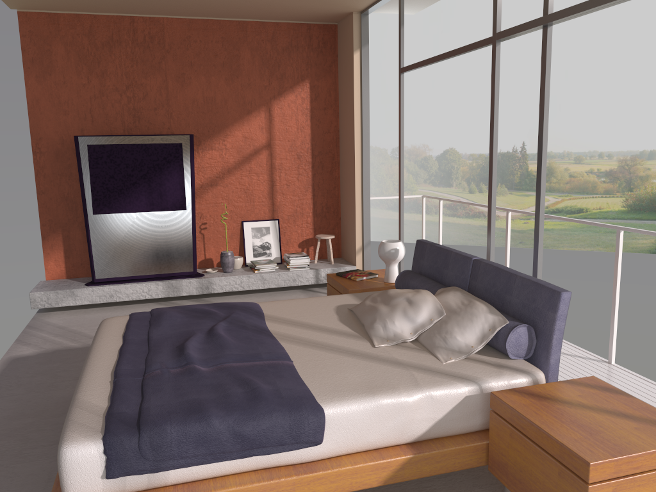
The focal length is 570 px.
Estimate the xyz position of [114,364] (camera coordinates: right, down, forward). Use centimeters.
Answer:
(-112, 62, 299)

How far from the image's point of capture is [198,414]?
233cm

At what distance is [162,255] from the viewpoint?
6243 millimetres

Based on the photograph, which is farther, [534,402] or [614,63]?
[614,63]

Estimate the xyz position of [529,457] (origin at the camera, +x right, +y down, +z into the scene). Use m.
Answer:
(0.82, 0.86, 2.31)

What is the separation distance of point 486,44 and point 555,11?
63.1 ft

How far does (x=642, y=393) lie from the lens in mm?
3644

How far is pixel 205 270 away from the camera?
6588mm

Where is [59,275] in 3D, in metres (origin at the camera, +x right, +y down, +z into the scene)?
(-3.03, 0.34, 6.42)

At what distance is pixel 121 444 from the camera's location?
221cm

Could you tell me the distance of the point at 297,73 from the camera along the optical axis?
6.83 m

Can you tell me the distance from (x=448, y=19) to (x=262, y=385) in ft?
72.7

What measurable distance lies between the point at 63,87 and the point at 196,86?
1.42m

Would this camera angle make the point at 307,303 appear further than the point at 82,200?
No

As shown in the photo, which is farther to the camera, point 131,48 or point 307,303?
point 131,48

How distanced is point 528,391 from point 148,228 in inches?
185

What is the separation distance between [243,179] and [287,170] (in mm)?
546

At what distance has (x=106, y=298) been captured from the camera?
238 inches

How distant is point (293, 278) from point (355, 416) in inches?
164

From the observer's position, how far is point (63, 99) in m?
6.15

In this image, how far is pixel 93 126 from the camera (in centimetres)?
628

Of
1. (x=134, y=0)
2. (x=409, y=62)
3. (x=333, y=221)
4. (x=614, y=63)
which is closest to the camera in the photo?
(x=134, y=0)

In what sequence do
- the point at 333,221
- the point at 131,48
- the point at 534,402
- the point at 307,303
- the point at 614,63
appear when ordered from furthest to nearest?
the point at 614,63 → the point at 333,221 → the point at 131,48 → the point at 307,303 → the point at 534,402
